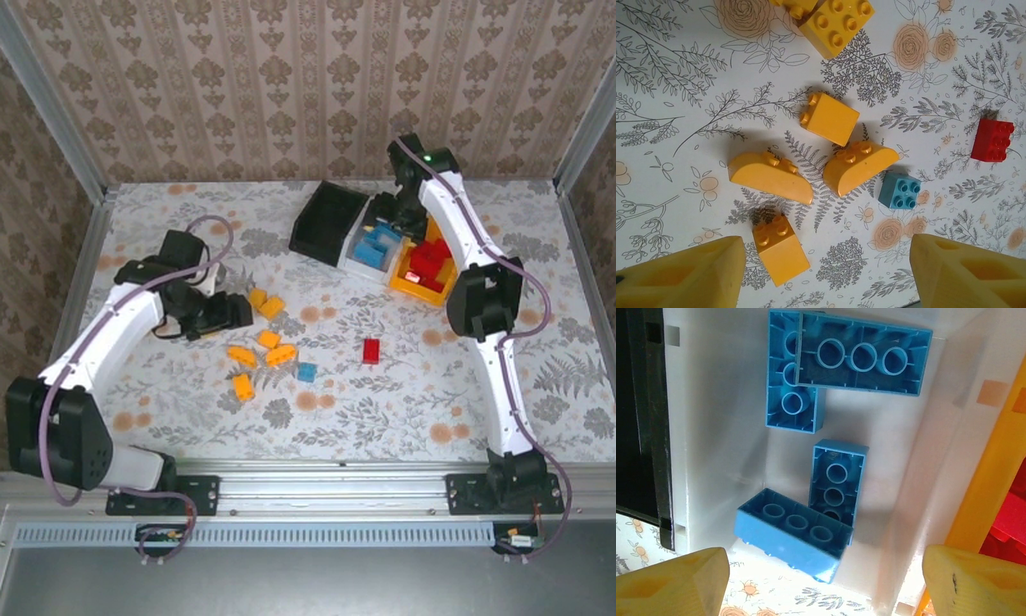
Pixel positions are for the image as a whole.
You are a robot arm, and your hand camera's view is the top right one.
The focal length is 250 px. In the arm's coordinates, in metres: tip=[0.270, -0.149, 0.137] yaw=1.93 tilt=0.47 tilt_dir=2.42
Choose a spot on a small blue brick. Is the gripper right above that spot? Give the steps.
Small blue brick: at (900, 192)
Going straight down, the gripper lands at: (773, 175)
Error right in the image ~ 0.125 m
Error up in the image ~ -0.040 m
Image right, in the arm's axes = (cos(yaw), sin(yaw)) = (cos(1.93), sin(1.93)) = (-0.352, 0.936)
Image up, in the arm's axes = (-sin(yaw), cos(yaw)) = (-0.936, -0.352)
Move = error right * image right + error up * image up = 0.125 * (-0.352, 0.936) + (-0.040) * (-0.936, -0.352) = (-0.007, 0.131) m
New position = tip + move = (0.270, -0.149) + (-0.007, 0.131) = (0.263, -0.018) m
Distance to move = sqrt((-0.007)**2 + 0.131**2) = 0.131 m
Lined up (within 0.02 m)? 0.131 >= 0.02, so no
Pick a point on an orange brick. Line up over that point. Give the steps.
Orange brick: at (780, 249)
Going straight down, the gripper lands at: (773, 175)
Error right in the image ~ 0.001 m
Error up in the image ~ -0.061 m
Image right, in the arm's axes = (cos(yaw), sin(yaw)) = (cos(1.93), sin(1.93)) = (-0.352, 0.936)
Image up, in the arm's axes = (-sin(yaw), cos(yaw)) = (-0.936, -0.352)
Move = error right * image right + error up * image up = 0.001 * (-0.352, 0.936) + (-0.061) * (-0.936, -0.352) = (0.057, 0.022) m
New position = tip + move = (0.270, -0.149) + (0.057, 0.022) = (0.327, -0.127) m
Distance to move = sqrt(0.057**2 + 0.022**2) = 0.061 m
Lined up before moving (within 0.02 m)? 0.061 >= 0.02, so no
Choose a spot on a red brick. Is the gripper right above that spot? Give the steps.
Red brick: at (992, 138)
Going straight down, the gripper lands at: (773, 175)
Error right in the image ~ 0.252 m
Error up in the image ~ 0.002 m
Image right, in the arm's axes = (cos(yaw), sin(yaw)) = (cos(1.93), sin(1.93)) = (-0.352, 0.936)
Image up, in the arm's axes = (-sin(yaw), cos(yaw)) = (-0.936, -0.352)
Move = error right * image right + error up * image up = 0.252 * (-0.352, 0.936) + 0.002 * (-0.936, -0.352) = (-0.091, 0.235) m
New position = tip + move = (0.270, -0.149) + (-0.091, 0.235) = (0.179, 0.086) m
Distance to move = sqrt((-0.091)**2 + 0.235**2) = 0.252 m
Lined up (within 0.02 m)? 0.252 >= 0.02, so no
